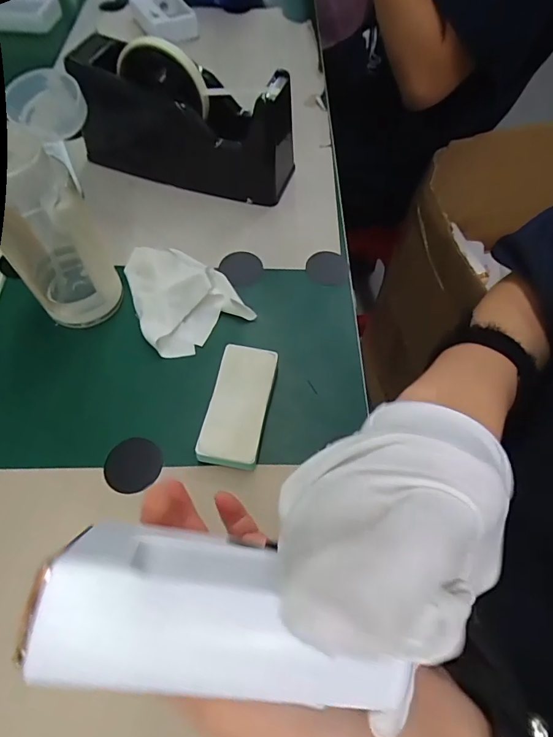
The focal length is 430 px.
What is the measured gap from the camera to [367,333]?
971 millimetres

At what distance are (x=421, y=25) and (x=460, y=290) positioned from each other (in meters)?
0.30

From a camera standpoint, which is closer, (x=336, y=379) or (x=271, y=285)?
(x=336, y=379)

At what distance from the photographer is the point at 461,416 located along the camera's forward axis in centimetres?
18.8

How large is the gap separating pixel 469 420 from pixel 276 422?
0.15 m

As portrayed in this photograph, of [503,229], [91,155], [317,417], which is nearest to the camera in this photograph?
[317,417]

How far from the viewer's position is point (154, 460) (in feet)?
0.96

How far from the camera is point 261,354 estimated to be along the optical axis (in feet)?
1.04

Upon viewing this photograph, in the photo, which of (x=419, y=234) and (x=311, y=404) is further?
(x=419, y=234)

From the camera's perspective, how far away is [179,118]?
1.253ft

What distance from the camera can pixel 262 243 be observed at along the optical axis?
411mm

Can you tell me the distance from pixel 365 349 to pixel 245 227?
0.59m

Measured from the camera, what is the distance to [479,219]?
2.602 feet

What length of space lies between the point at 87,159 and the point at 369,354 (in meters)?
0.64

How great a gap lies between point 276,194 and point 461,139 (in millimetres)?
374

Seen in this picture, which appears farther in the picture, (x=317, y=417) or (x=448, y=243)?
(x=448, y=243)

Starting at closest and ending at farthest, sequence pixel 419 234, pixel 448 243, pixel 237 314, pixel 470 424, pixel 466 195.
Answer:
pixel 470 424 < pixel 237 314 < pixel 448 243 < pixel 419 234 < pixel 466 195

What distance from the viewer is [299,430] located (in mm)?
306

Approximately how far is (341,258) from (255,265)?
7.7 cm

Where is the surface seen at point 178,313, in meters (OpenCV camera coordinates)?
(-0.078, -0.044, 0.340)

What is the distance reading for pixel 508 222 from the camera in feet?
2.67

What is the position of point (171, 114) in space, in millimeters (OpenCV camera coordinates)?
(-94, -228, 383)

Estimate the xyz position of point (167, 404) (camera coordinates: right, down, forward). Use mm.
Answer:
(-81, 27, 317)
